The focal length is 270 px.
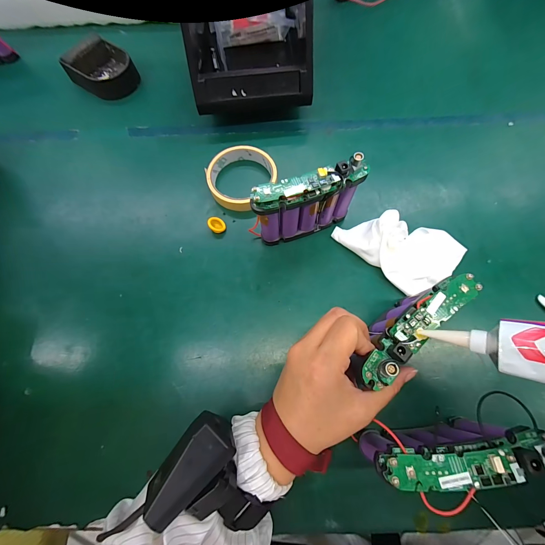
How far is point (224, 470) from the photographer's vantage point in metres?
0.184

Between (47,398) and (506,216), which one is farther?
(506,216)

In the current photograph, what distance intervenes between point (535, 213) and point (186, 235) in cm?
43.2

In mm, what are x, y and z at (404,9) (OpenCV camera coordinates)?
(227, -453, 459)

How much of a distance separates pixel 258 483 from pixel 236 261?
0.698ft

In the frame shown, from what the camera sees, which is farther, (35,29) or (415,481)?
(35,29)

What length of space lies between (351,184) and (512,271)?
21.8cm

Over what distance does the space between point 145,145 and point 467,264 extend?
44.8 cm

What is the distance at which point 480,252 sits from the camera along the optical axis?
313 mm

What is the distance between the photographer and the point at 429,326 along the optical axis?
19.9 cm

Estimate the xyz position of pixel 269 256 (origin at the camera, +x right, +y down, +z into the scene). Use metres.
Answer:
(-0.003, -0.019, 0.320)

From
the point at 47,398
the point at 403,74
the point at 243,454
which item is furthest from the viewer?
the point at 403,74

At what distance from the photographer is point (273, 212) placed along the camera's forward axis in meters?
0.256

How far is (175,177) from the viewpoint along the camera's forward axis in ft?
1.201

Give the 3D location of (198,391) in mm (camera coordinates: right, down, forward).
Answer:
(-77, 123, 274)

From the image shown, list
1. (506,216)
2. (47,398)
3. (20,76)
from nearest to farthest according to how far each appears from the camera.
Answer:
(47,398), (506,216), (20,76)

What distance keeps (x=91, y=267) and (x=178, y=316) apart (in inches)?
5.12

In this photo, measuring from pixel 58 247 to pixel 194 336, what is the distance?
0.211 metres

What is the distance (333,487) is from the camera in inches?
9.45

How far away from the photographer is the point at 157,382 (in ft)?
0.912

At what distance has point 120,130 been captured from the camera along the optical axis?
39.0 cm

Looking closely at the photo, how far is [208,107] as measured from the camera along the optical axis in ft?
1.156

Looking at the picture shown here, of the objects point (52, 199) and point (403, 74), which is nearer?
point (52, 199)
